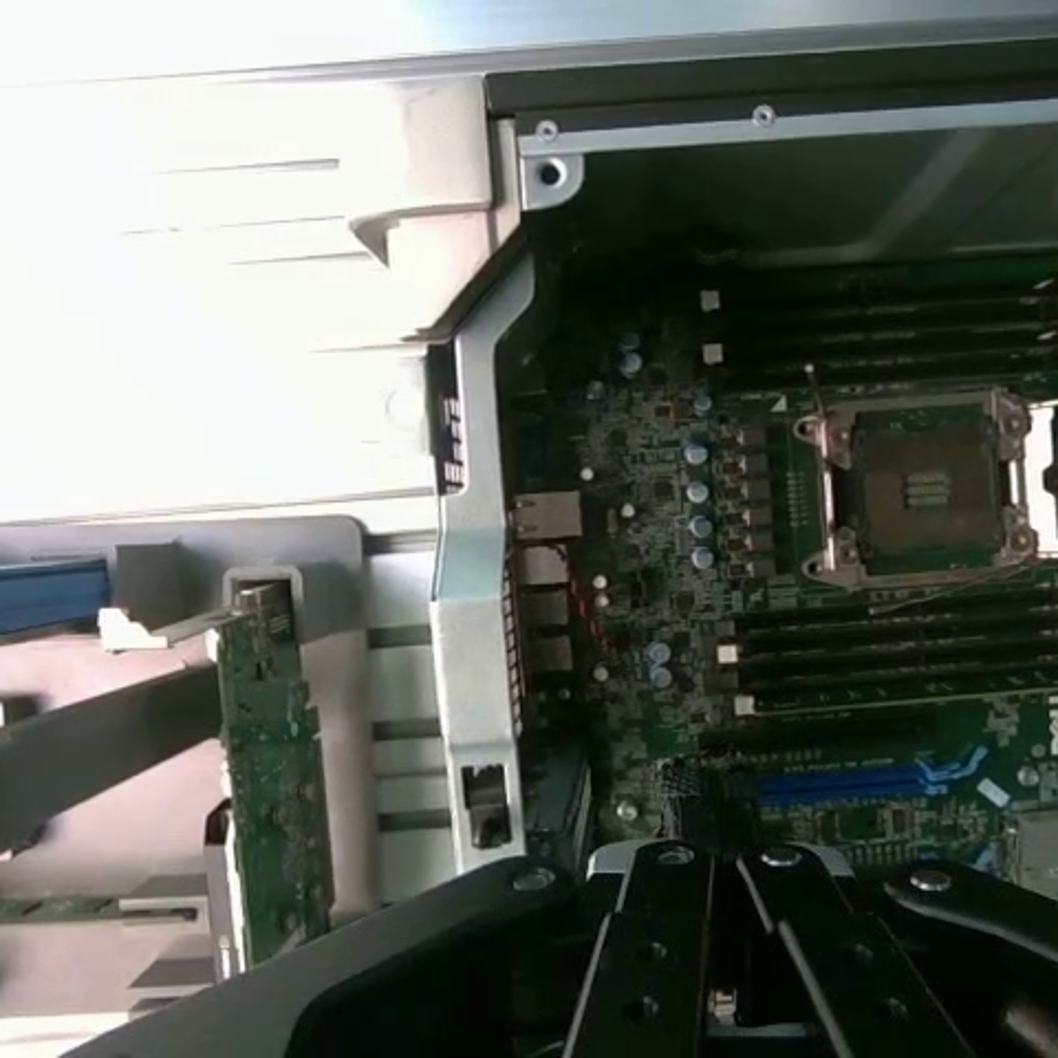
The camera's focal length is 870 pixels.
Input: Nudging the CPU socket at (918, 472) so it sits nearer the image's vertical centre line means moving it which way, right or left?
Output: left
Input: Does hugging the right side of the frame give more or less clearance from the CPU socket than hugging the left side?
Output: less
